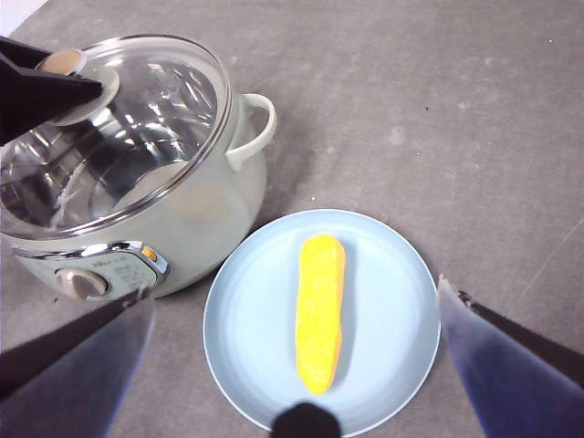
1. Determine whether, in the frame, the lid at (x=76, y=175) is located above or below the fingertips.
In the frame, the lid at (x=76, y=175) is above the fingertips.
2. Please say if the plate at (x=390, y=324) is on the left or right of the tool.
Right!
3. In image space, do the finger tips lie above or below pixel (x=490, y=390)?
The finger tips appear above pixel (x=490, y=390) in the photo.
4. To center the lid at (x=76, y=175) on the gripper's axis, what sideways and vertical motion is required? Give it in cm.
To line the gripper up with the lid at (x=76, y=175) in its own frame, it should move 23.3 cm to the left and 4.3 cm down.
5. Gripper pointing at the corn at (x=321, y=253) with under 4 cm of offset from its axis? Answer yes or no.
no
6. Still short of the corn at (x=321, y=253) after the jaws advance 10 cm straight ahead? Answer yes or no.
yes
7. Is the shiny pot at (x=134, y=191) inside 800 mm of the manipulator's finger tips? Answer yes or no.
yes
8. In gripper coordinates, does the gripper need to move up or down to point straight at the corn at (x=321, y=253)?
To aim directly at the corn at (x=321, y=253), the end effector must shift, in its own frame, down.
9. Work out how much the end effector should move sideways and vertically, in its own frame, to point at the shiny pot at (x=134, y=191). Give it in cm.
You'd move 18.4 cm to the left and 6.7 cm down.
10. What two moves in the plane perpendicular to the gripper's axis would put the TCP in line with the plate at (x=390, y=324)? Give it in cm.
Aligning the claw with the plate at (x=390, y=324) in gripper coordinates takes 7.7 cm to the right and 13.9 cm down.
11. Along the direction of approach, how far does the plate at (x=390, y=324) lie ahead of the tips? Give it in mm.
Roughly 178 mm ahead of the tips.
